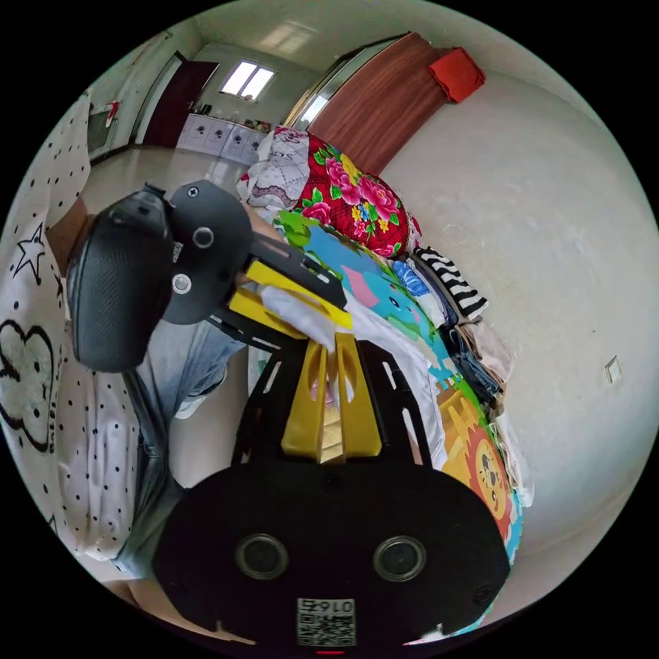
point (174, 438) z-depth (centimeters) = 66.0
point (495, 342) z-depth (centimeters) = 96.2
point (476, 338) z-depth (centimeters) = 83.1
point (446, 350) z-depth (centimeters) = 92.3
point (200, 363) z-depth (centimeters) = 46.3
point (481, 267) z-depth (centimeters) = 111.5
